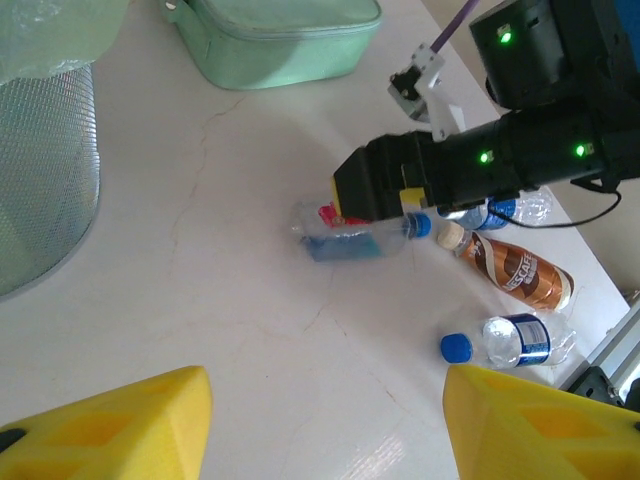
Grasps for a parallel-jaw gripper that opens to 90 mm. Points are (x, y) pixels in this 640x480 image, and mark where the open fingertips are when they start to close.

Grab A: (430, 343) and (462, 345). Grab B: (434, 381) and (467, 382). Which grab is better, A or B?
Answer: A

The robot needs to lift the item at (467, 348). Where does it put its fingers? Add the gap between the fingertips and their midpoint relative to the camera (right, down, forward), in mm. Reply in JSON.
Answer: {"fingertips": [[434, 317], [461, 382]], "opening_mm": 73, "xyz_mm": [140, 120, 429]}

